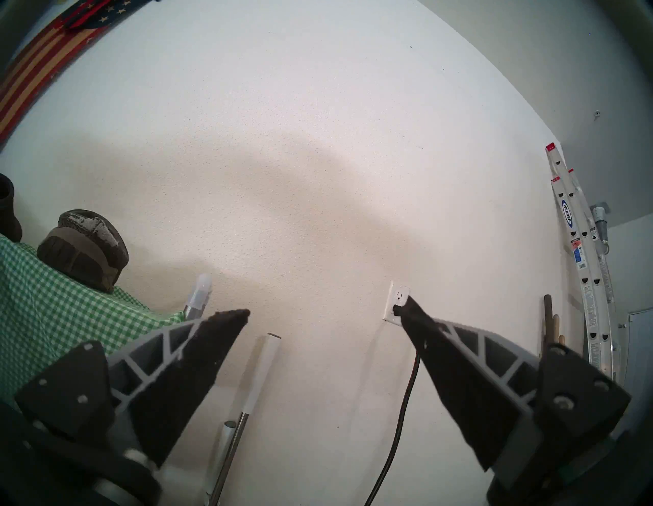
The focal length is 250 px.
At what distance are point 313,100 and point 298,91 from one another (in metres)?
0.05

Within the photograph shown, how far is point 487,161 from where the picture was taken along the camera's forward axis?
42.41 inches

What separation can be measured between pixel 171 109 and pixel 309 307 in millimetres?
597

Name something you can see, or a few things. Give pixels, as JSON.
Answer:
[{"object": "ladder", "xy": [569, 219]}]

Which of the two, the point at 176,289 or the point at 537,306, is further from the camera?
the point at 537,306

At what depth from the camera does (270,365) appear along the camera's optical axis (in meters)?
0.49

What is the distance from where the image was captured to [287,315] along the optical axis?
1.833 ft

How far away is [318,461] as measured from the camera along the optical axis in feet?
1.65

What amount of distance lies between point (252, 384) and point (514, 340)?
3.279ft

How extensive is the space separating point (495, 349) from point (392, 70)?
119.3cm

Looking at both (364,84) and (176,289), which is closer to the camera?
(176,289)

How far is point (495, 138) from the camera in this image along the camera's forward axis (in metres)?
1.18

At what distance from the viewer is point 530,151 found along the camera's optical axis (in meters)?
1.38

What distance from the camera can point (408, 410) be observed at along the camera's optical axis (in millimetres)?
623

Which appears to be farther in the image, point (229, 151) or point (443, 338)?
point (229, 151)

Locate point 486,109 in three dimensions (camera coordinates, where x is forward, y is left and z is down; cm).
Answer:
(123.2, -91.6, -77.4)

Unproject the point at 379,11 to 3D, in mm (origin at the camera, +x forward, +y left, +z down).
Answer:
(1067, -290, -1214)

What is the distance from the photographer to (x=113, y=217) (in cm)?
45.5
